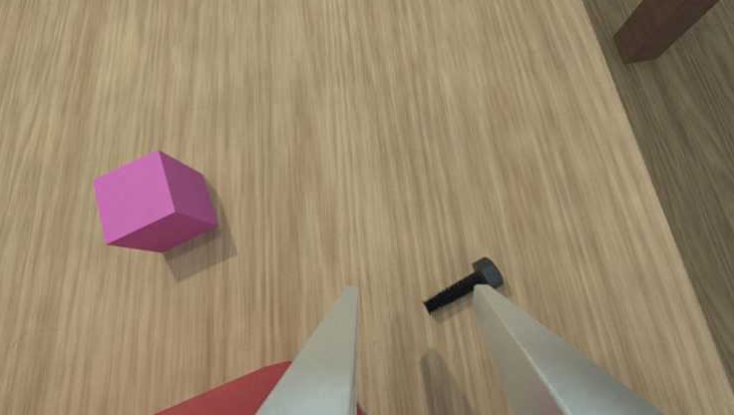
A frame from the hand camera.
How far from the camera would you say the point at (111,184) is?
15.8 cm.
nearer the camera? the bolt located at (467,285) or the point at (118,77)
The bolt located at (467,285).
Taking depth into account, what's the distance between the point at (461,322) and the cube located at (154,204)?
15.6 cm.
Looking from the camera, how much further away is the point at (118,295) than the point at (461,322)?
2.7 cm.
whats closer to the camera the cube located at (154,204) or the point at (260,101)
The cube located at (154,204).
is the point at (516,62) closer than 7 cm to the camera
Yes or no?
No.
